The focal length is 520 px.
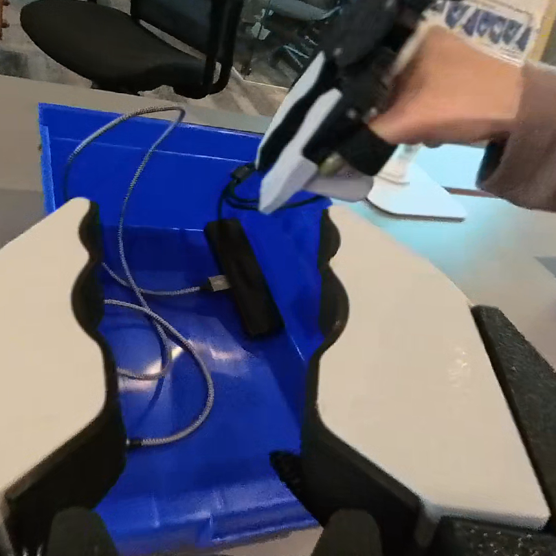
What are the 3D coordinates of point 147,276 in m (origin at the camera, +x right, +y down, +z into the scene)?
(-0.109, -0.003, 0.415)

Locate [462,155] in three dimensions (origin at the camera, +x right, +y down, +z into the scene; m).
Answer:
(0.321, -0.225, 0.968)

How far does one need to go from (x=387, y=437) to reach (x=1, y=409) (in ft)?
0.171

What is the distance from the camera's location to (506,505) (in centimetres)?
6.6

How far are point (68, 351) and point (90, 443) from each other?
0.017 meters

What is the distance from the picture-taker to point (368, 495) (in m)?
0.071

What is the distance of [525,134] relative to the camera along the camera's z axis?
0.305 metres

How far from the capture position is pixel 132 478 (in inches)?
11.42

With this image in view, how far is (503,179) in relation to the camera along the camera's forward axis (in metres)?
0.321

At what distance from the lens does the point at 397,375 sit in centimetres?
8.1

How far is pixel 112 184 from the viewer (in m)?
0.424

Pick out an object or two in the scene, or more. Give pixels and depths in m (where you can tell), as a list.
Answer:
- hub (244,277): 0.419 m
- blue bin (202,490)

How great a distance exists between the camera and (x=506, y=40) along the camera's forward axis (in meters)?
0.699
